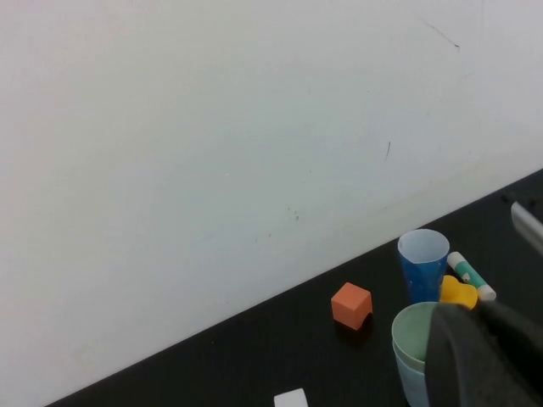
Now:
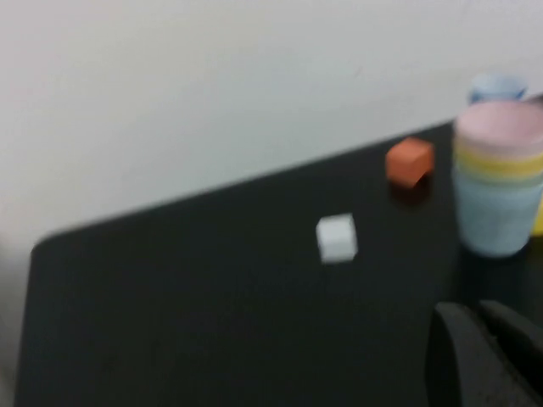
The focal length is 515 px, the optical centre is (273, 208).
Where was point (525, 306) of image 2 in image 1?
out of view
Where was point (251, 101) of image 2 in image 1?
[197, 264]
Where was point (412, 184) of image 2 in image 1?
[357, 327]
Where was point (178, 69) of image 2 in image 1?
[123, 251]
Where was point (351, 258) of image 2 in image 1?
out of view
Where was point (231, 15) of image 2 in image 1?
[171, 198]
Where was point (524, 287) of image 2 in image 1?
out of view
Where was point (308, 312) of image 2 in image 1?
out of view
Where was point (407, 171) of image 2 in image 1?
[351, 317]
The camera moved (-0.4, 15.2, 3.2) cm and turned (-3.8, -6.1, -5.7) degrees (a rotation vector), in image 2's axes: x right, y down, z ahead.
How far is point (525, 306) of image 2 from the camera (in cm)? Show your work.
Match in image 1: out of view, so can't triangulate
Depth ≈ 44.4 cm
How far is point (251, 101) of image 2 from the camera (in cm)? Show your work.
Match in image 1: (197, 264)
Lens distortion: small
With the camera's turn undone = (197, 264) rotated by (3.8, 6.1, 5.7) degrees = (249, 224)
Shift in y = 224 - 101 = 123 px
Pixels from centre = 224 - 208 = 16 px
Depth = (focal length * move down - pixels from centre * move ahead) / shift = (515 * 15.2 - 16 * 3.2) / 123 = (7828 - 51.2) / 123 = 7776.8 / 123 = 63.2 cm
